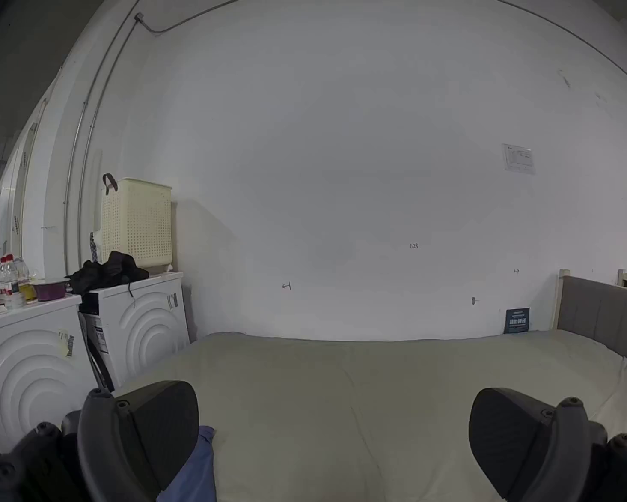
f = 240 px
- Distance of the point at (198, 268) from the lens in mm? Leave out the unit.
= 1347
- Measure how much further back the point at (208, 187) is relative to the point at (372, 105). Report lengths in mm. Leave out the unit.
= 190
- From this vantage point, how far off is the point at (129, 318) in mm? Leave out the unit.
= 829
